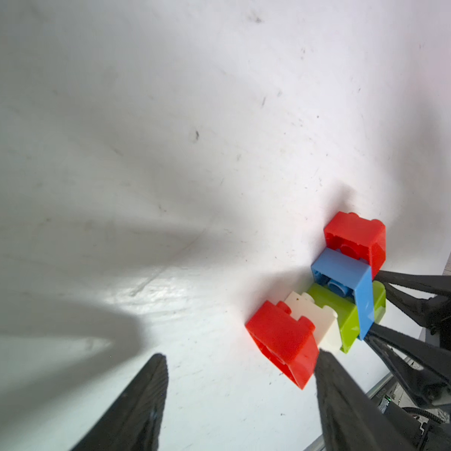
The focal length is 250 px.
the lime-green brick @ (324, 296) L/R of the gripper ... Right.
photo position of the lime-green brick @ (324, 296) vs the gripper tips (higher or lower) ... Higher.
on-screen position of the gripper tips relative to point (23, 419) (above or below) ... Above.
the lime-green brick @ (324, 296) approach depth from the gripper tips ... 63 millimetres.
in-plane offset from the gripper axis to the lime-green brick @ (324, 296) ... Right by 52 millimetres; down by 27 millimetres.
